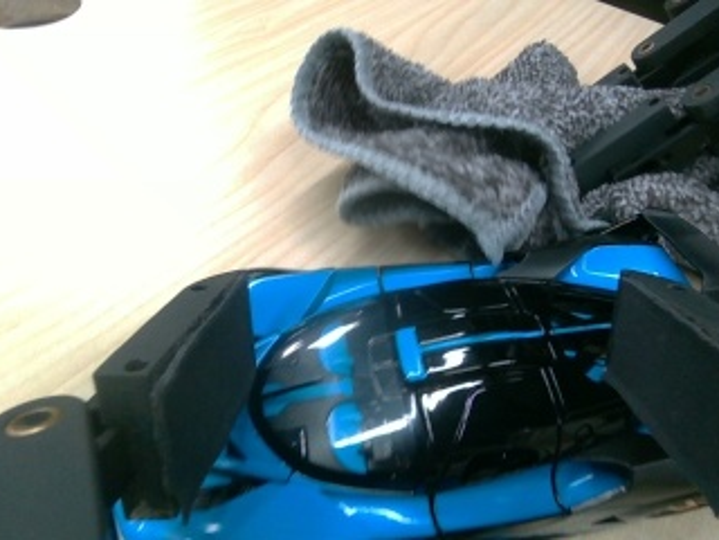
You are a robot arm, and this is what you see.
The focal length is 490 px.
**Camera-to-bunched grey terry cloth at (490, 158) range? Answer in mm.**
129

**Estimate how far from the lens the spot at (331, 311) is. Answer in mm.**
112

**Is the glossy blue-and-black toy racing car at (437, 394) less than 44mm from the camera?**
no

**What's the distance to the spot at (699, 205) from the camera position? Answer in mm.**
129

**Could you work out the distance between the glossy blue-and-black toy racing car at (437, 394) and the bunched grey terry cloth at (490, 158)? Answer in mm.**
67

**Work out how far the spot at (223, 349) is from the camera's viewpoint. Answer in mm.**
79

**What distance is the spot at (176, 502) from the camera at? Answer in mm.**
64

